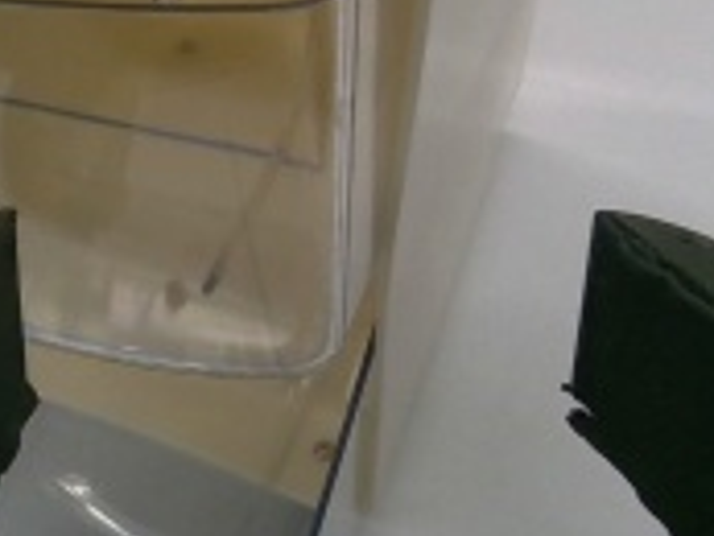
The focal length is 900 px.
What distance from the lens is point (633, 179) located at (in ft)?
0.95

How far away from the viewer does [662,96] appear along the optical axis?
12.35 inches

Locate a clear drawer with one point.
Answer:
(39,134)

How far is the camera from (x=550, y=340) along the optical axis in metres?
0.25

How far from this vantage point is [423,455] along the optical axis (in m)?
0.23

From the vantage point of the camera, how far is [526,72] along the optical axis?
321 millimetres

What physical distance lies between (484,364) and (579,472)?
35 millimetres

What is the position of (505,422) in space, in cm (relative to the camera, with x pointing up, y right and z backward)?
(-3.9, 3.6, -23.7)

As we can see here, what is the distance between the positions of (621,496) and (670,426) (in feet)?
0.48

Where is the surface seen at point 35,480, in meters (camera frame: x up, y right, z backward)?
(-0.054, -0.082, -0.221)

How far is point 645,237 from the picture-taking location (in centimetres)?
9.6

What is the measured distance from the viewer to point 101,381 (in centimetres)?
23.9

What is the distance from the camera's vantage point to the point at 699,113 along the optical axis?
1.013 ft
